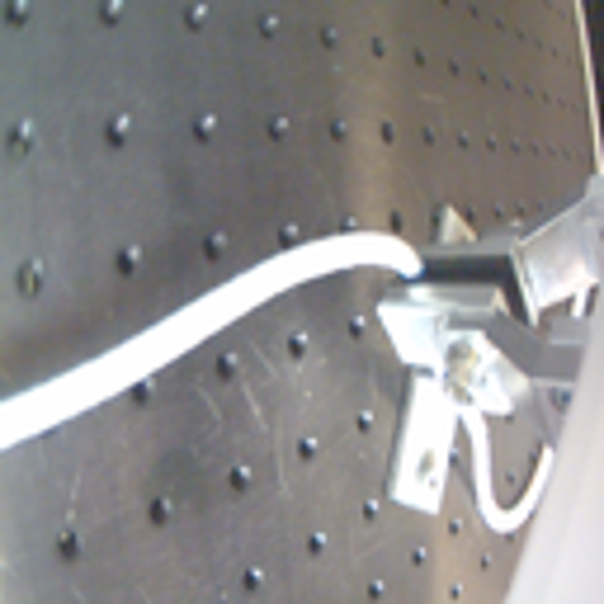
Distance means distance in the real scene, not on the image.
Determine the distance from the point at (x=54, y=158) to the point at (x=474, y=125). 17.4 cm
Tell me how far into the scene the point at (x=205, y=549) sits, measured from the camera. 13.0 cm
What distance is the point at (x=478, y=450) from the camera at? 20.1 cm
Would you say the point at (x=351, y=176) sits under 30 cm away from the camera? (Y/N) Y
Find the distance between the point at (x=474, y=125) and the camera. 21.1 cm
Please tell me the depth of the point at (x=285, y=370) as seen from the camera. 14.7 cm
